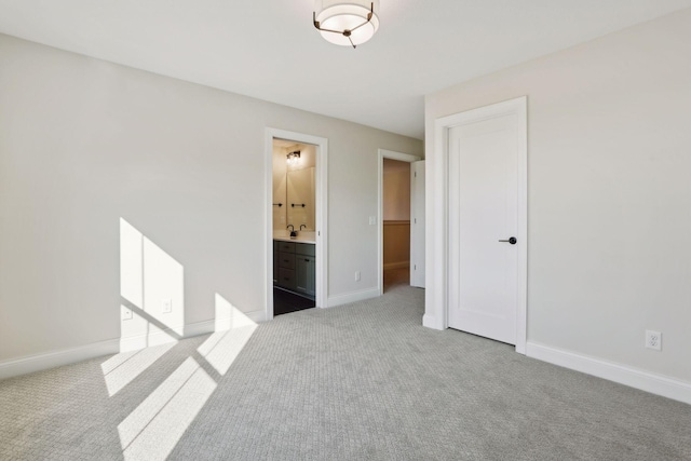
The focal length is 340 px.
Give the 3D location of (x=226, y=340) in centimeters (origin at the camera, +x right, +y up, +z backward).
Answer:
(-111, -102, -311)

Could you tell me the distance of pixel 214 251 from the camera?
3342 millimetres

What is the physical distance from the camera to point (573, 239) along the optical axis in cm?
255

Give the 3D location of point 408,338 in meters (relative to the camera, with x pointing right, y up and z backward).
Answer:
(0.60, -1.02, -3.17)

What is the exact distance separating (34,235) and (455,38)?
3.41 metres

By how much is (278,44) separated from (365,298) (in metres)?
3.27

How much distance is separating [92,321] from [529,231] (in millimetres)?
3649

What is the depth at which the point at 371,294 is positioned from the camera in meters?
4.76

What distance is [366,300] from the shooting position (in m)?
4.59

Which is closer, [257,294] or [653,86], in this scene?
[653,86]

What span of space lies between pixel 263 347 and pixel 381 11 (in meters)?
2.73

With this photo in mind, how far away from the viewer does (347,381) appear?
2.33 m

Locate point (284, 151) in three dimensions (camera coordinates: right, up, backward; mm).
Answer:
(-1101, 1422, -6051)

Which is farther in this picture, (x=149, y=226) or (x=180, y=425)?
(x=149, y=226)

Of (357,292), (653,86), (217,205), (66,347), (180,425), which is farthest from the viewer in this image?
(357,292)

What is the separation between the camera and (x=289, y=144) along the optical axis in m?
5.89

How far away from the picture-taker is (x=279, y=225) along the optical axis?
242 inches

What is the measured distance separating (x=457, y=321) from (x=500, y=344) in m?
0.48

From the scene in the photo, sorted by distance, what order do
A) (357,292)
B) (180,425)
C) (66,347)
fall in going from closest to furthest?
(180,425)
(66,347)
(357,292)

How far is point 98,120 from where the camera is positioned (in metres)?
2.73

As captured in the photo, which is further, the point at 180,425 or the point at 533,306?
the point at 533,306

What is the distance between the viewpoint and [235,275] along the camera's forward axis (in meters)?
3.48

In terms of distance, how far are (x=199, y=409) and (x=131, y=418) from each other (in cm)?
36
